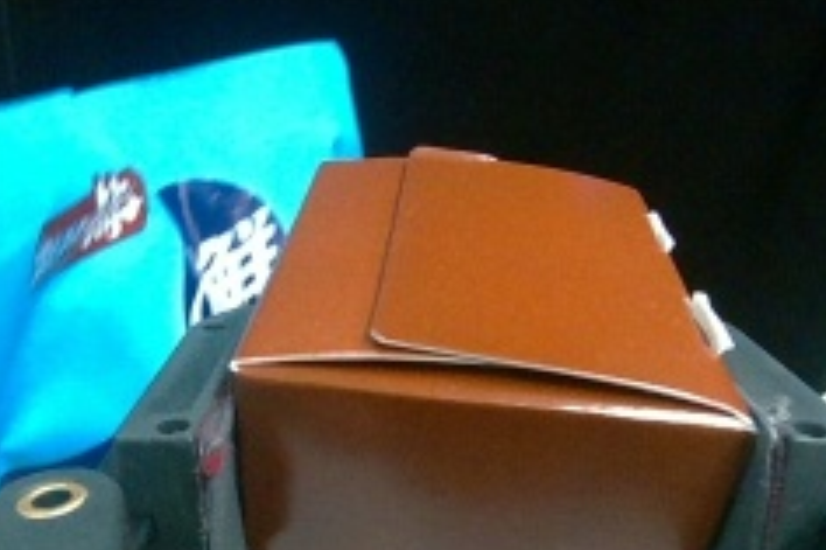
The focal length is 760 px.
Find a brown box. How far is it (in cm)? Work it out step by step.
Pixel: (495, 422)
Opposite edges: (243, 457), (747, 457)
Size in pixels = 747 - 243 = 504 px
True size ~ 5.2 cm
Depth = focal length * true size / size in pixels = 760 * 5.2 / 504 = 7.8 cm
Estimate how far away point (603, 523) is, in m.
0.082
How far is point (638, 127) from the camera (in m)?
1.008
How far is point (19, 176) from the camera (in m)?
0.120
